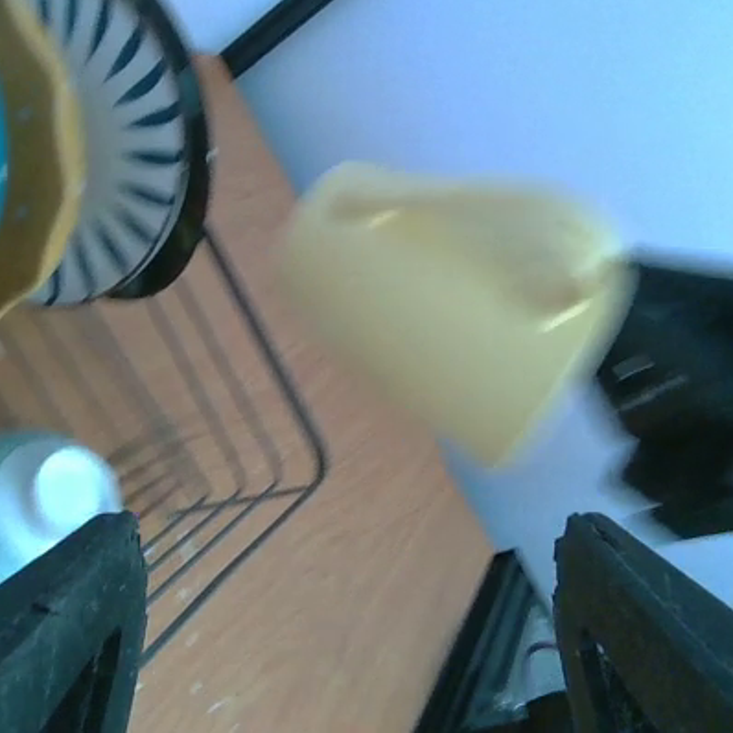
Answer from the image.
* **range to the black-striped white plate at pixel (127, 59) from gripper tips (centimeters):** 37.0
